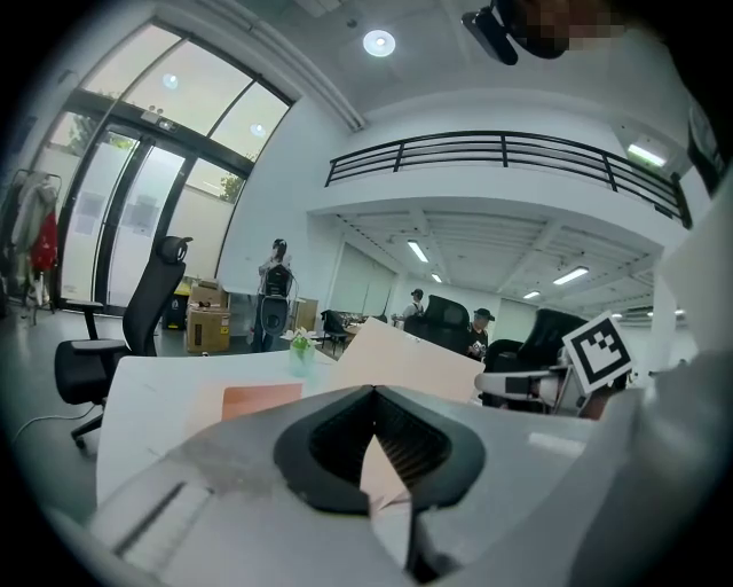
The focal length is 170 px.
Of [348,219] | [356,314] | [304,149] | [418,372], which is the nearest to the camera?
[418,372]

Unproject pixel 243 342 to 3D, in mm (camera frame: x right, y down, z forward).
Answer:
(-1812, 617, 2069)

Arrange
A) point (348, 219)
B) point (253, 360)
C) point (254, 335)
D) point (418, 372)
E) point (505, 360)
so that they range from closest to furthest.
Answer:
point (418, 372) → point (505, 360) → point (253, 360) → point (254, 335) → point (348, 219)

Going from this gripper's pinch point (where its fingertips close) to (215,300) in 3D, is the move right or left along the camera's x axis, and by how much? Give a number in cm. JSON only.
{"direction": "left", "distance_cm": 199.7}

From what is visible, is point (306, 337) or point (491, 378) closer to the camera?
point (491, 378)

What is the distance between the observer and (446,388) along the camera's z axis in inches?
10.51

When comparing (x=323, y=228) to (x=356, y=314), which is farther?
(x=356, y=314)

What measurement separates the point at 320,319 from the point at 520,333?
5.501 m

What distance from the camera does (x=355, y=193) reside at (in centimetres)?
240.9

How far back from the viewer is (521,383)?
14.6 centimetres

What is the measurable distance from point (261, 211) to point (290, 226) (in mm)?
562

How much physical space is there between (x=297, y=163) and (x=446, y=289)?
5202 millimetres

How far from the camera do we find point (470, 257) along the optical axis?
3.750 m

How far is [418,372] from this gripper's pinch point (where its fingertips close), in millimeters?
239

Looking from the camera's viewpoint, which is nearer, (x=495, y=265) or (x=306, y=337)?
(x=306, y=337)

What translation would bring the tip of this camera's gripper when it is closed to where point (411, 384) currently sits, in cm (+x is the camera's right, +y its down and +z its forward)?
(6.8, 11.2, 19.8)

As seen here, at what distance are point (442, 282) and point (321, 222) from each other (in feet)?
13.549

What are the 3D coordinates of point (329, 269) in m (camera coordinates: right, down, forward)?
(-0.951, -0.636, 3.756)

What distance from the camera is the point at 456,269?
4.855 m

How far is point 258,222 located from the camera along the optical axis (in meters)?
2.355

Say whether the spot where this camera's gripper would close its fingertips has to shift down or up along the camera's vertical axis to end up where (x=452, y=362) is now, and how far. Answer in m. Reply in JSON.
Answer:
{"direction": "down", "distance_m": 0.063}

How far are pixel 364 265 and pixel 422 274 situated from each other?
6.230ft

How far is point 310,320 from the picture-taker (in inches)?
138.38

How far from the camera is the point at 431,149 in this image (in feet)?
6.627

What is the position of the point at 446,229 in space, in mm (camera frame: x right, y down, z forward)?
(1360, -1261, 2904)

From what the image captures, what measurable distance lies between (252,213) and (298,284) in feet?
4.885

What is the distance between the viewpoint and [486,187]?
1473mm
